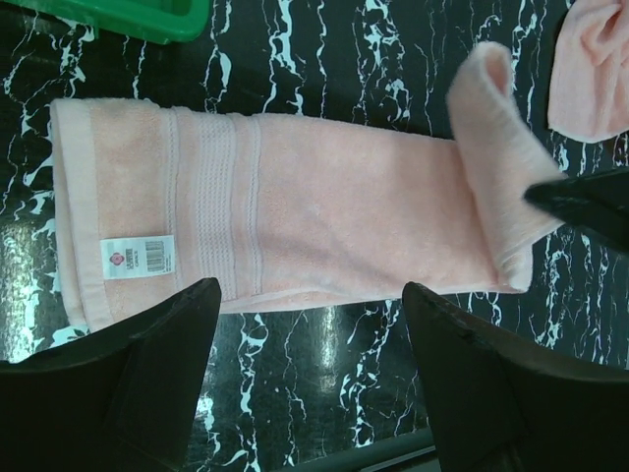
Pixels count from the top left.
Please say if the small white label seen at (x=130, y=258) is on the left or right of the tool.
Looks like left.
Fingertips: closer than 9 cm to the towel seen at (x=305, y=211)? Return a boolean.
False
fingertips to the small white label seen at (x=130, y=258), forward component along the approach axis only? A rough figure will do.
3 in in the pointing direction.
